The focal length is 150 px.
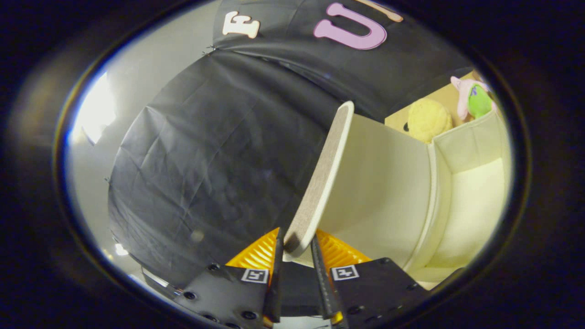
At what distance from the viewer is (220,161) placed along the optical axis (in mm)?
611

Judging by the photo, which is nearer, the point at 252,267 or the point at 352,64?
the point at 252,267

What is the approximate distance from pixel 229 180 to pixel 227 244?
35.0 centimetres

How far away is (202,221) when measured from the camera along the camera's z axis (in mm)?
555

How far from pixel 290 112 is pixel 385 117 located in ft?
1.870

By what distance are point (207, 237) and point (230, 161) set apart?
1.424 feet

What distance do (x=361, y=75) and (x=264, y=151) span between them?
684 millimetres

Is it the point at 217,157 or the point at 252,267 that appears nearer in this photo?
the point at 252,267

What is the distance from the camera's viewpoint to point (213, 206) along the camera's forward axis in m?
0.577

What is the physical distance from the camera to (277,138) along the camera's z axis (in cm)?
67.5

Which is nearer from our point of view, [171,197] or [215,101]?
[171,197]

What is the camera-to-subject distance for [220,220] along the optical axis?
57.5 centimetres

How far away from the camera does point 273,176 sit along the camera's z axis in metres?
0.650

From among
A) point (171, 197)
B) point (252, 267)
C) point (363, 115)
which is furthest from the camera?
point (363, 115)

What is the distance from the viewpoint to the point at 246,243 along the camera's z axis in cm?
57.9

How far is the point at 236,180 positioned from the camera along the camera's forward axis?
0.614 m

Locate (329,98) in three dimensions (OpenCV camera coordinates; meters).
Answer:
(0.191, -0.469, 0.744)

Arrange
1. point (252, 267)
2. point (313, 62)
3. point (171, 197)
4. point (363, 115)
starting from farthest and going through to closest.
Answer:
point (363, 115)
point (313, 62)
point (171, 197)
point (252, 267)

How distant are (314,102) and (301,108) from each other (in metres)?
0.086

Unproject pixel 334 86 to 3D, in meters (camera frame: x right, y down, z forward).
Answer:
(0.223, -0.558, 0.726)

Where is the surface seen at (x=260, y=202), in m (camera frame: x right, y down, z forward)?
(-0.152, 0.161, 0.624)

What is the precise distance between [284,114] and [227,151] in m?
0.340

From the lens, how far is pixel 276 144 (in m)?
0.671
